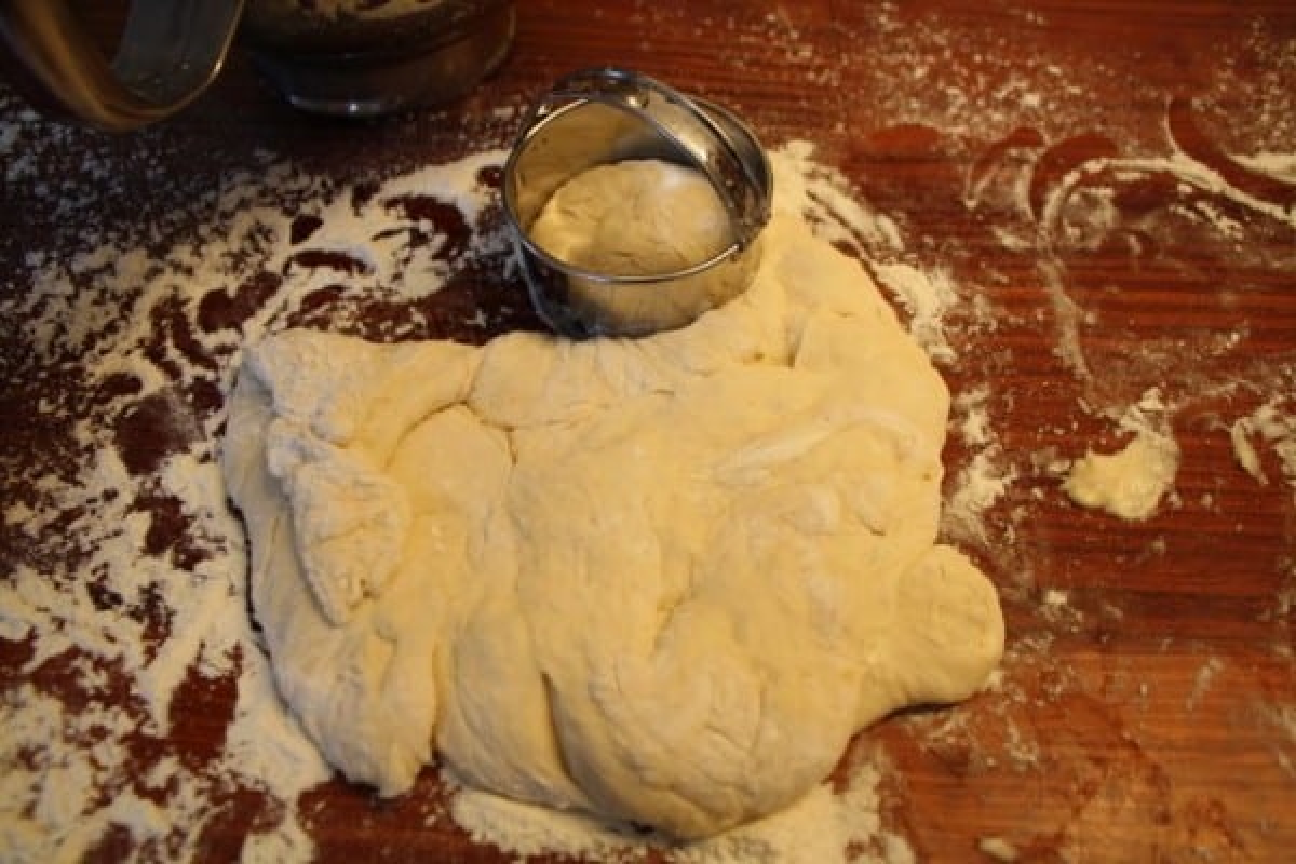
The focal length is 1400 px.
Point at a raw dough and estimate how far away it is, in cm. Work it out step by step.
Position in the image: (612, 547)
Endpoints: (255, 560), (955, 554)
Size in the image = sqrt((955 - 255)^2 + (560 - 554)^2) = 700 px
True size ≈ 18.8 cm
Distance from the camera = focal length * true size / size in the image = 1400 * 18.8 / 700 = 37.6 cm
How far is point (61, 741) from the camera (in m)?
0.38
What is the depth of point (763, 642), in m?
0.36
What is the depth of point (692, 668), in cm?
35.4
